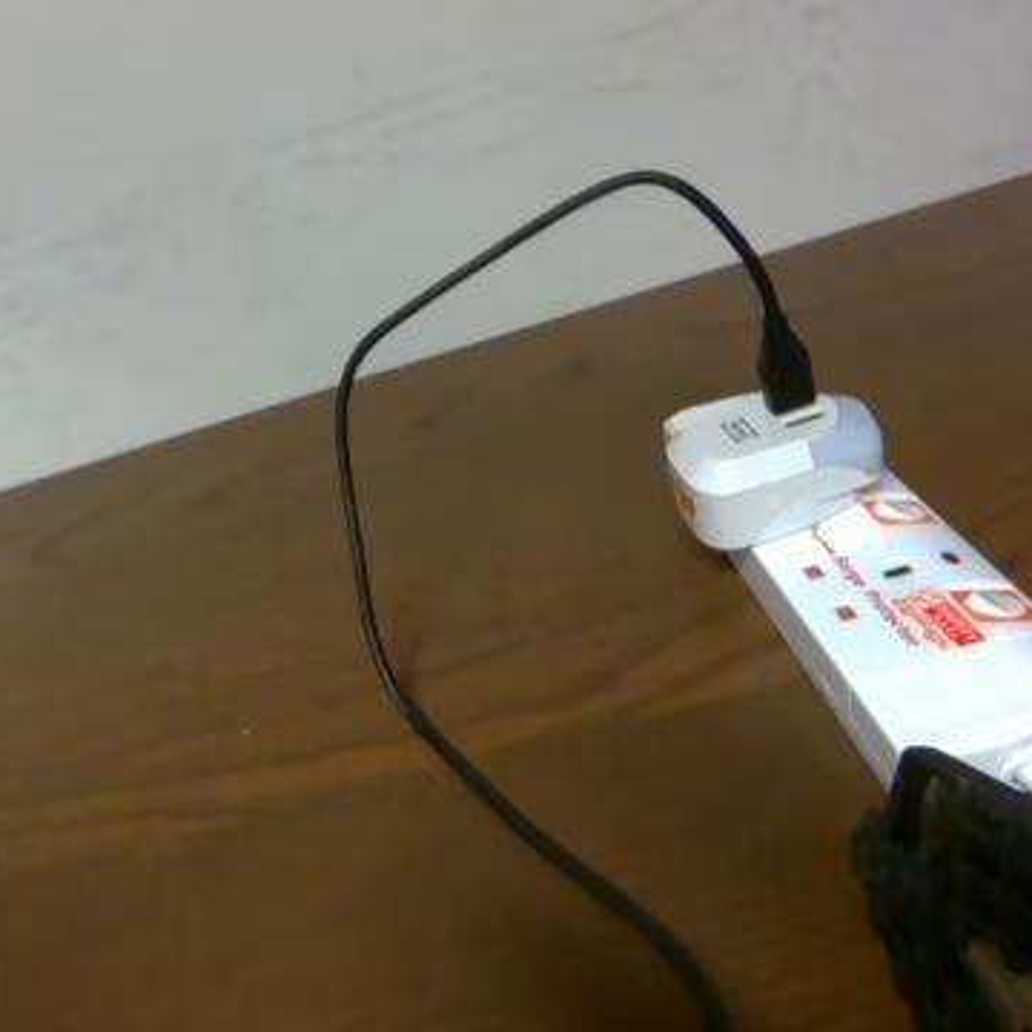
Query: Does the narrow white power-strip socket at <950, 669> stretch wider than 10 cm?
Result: no
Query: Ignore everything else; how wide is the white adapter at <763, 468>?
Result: approx. 7.1 cm
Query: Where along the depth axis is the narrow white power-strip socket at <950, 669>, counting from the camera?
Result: approx. 25.8 cm
